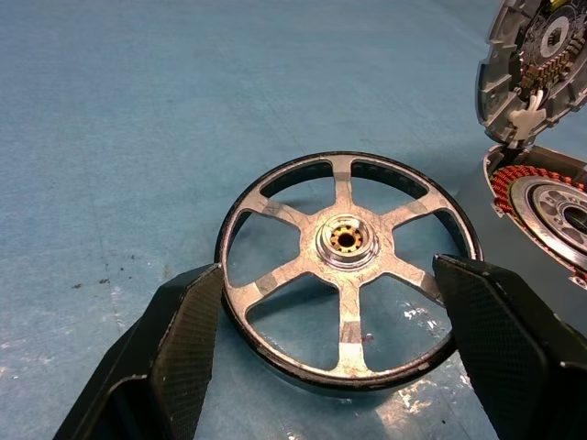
the spoked rotor near (x=346, y=240) camera depth = 12 centimeters.
distance camera to the spot at pixel (x=431, y=209) = 13 centimeters.
deeper object, the spot at pixel (x=123, y=271) vs the spot at pixel (x=200, y=183) = The spot at pixel (x=200, y=183).
line length the spoked rotor near (x=346, y=240) to the spot at pixel (x=139, y=110) = 13 centimeters.
the spot at pixel (x=520, y=308) distance from viewpoint = 7 centimeters.
